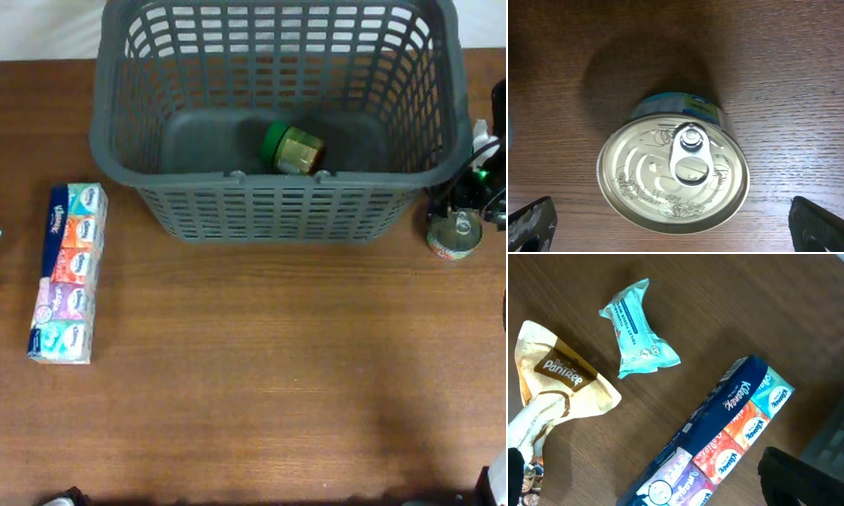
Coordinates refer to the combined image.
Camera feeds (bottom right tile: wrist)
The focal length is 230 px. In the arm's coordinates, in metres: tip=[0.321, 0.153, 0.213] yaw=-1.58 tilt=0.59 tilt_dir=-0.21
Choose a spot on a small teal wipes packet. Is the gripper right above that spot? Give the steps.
Small teal wipes packet: at (637, 329)
Going straight down, the gripper lands at: (627, 423)
Offset right in the image ~ 0.007 m
Offset up in the image ~ 0.118 m
Image right, in the arm's axes = (cos(yaw), sin(yaw)) = (cos(-1.58), sin(-1.58)) = (-0.009, -1.000)
Image up, in the arm's axes = (-sin(yaw), cos(yaw)) = (1.000, -0.009)
Move = offset right * image right + offset up * image up = 0.007 * (-0.009, -1.000) + 0.118 * (1.000, -0.009) = (0.118, -0.008) m
Target = tip + move = (0.321, 0.153) + (0.118, -0.008) = (0.439, 0.145) m
Distance to move = sqrt(0.118**2 + (-0.008)**2) = 0.118 m
Lined up (within 0.02 m)? 0.118 >= 0.02, so no
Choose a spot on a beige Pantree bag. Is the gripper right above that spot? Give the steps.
Beige Pantree bag: at (555, 387)
Going straight down, the gripper lands at: (627, 423)
Offset right in the image ~ -0.087 m
Offset up in the image ~ 0.045 m
Image right, in the arm's axes = (cos(yaw), sin(yaw)) = (cos(-1.58), sin(-1.58)) = (-0.009, -1.000)
Image up, in the arm's axes = (-sin(yaw), cos(yaw)) = (1.000, -0.009)
Move = offset right * image right + offset up * image up = -0.087 * (-0.009, -1.000) + 0.045 * (1.000, -0.009) = (0.046, 0.087) m
Target = tip + move = (0.321, 0.153) + (0.046, 0.087) = (0.367, 0.240) m
Distance to move = sqrt(0.046**2 + 0.087**2) = 0.098 m
Lined up (within 0.02 m)? 0.098 >= 0.02, so no
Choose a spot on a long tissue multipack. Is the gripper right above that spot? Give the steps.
Long tissue multipack: at (720, 443)
Going straight down, the gripper lands at: (627, 423)
Offset right in the image ~ 0.109 m
Offset up in the image ~ -0.019 m
Image right, in the arm's axes = (cos(yaw), sin(yaw)) = (cos(-1.58), sin(-1.58)) = (-0.009, -1.000)
Image up, in the arm's axes = (-sin(yaw), cos(yaw)) = (1.000, -0.009)
Move = offset right * image right + offset up * image up = 0.109 * (-0.009, -1.000) + (-0.019) * (1.000, -0.009) = (-0.020, -0.109) m
Target = tip + move = (0.321, 0.153) + (-0.020, -0.109) = (0.301, 0.044) m
Distance to move = sqrt((-0.020)**2 + (-0.109)**2) = 0.111 m
Lined up (within 0.02 m)? 0.111 >= 0.02, so no
